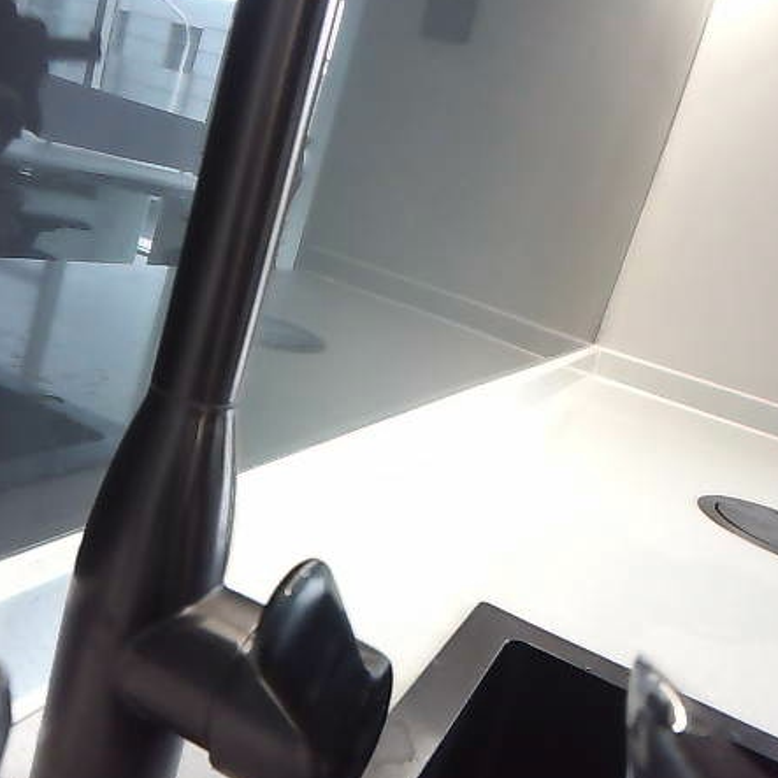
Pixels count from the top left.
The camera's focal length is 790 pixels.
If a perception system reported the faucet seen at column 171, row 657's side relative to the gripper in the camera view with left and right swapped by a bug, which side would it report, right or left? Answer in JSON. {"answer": "right"}
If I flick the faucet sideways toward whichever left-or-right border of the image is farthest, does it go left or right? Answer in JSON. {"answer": "right"}
